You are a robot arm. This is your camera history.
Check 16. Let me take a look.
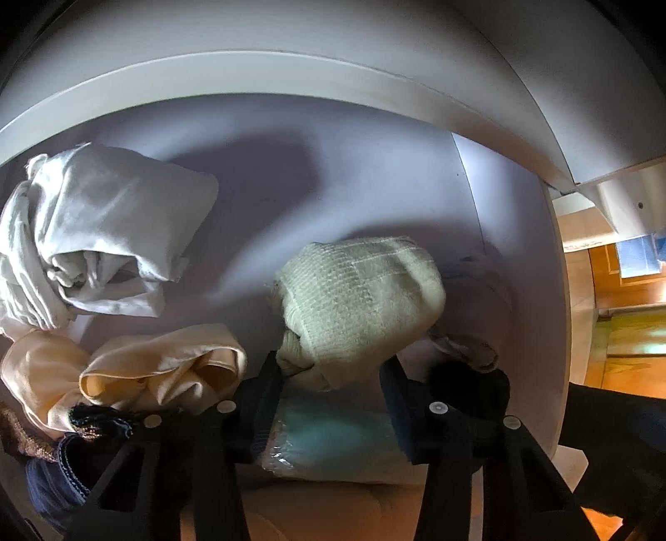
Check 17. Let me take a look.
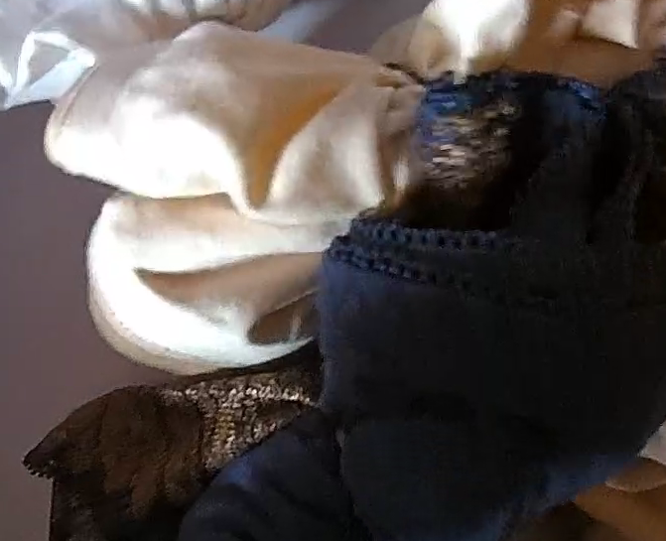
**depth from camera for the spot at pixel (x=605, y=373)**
About 7.6cm.

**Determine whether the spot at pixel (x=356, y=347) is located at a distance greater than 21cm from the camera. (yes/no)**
No.

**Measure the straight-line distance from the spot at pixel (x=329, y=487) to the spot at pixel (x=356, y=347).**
About 2.1cm.

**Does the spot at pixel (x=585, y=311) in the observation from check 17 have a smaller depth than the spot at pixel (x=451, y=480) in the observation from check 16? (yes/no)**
No.

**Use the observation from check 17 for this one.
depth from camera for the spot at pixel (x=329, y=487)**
About 8.5cm.

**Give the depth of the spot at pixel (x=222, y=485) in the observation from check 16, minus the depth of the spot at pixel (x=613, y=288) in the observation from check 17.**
-2.7cm.

